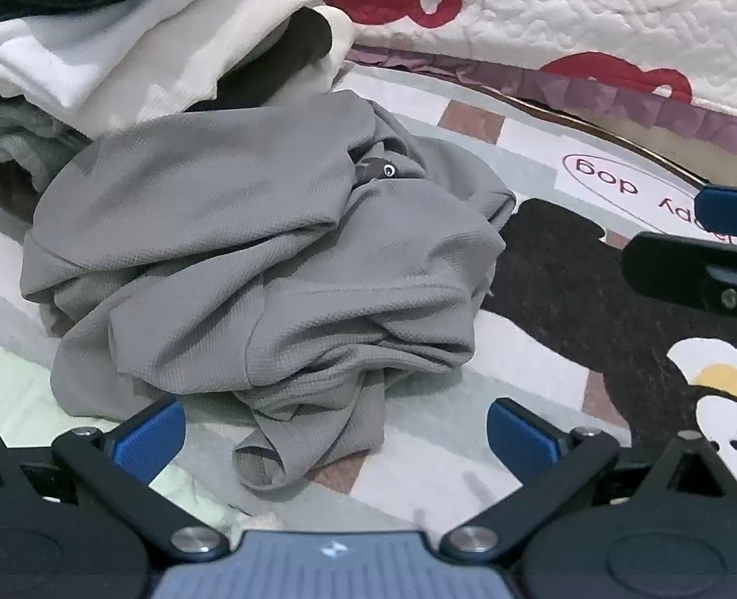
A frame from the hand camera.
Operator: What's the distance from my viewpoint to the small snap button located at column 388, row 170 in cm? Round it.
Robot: 37cm.
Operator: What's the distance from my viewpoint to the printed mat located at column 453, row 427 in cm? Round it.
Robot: 32cm.
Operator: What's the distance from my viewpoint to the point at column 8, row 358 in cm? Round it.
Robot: 29cm.
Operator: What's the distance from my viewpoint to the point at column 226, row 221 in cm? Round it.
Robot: 29cm.
